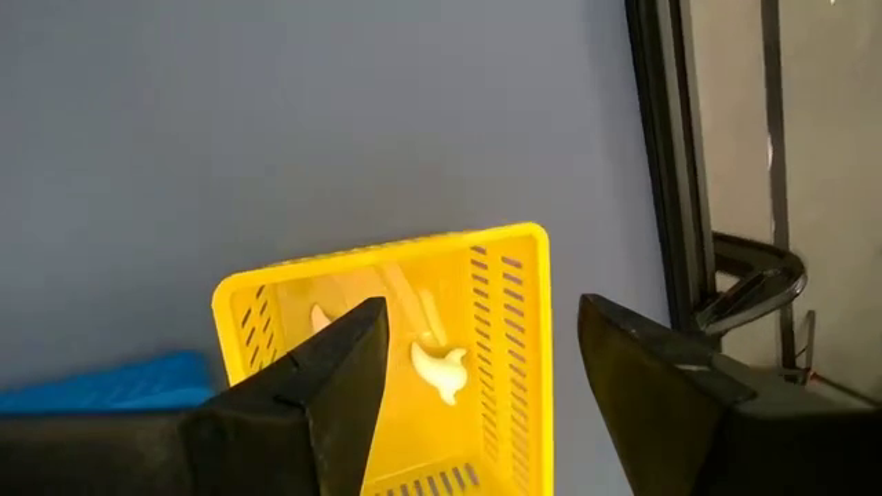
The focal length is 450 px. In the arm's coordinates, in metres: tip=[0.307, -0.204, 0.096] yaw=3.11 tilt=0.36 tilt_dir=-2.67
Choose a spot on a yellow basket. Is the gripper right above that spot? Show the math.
Yellow basket: at (463, 284)
Where the gripper would land: (391, 246)
Gap right in the picture ≈ 0.035 m
Gap up in the picture ≈ -0.021 m
Picture right, in the arm's axes = (cos(yaw), sin(yaw)) = (cos(3.11), sin(3.11)) = (-1.000, 0.032)
Picture up, in the arm's axes = (-sin(yaw), cos(yaw)) = (-0.032, -1.000)
Move = gap right · picture right + gap up · picture up = 0.035 · (-1.000, 0.032) + (-0.021) · (-0.032, -1.000) = (-0.034, 0.022) m
Target = tip + move = (0.307, -0.204) + (-0.034, 0.022) = (0.273, -0.182) m
Distance to move = √((-0.034)² + 0.022²) = 0.040 m
Lined up (within 0.02 m)? 0.040 ≥ 0.02, so no
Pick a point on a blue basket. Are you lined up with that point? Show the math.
Blue basket: at (163, 383)
Where the gripper would land: (391, 246)
Gap right in the picture ≈ -0.086 m
Gap up in the picture ≈ -0.033 m
Picture right, in the arm's axes = (cos(yaw), sin(yaw)) = (cos(3.11), sin(3.11)) = (-1.000, 0.032)
Picture up, in the arm's axes = (-sin(yaw), cos(yaw)) = (-0.032, -1.000)
Move = gap right · picture right + gap up · picture up = -0.086 · (-1.000, 0.032) + (-0.033) · (-0.032, -1.000) = (0.087, 0.030) m
Target = tip + move = (0.307, -0.204) + (0.087, 0.030) = (0.394, -0.174) m
Distance to move = √(0.087² + 0.030²) = 0.092 m
Lined up (within 0.02 m)? 0.092 ≥ 0.02, so no
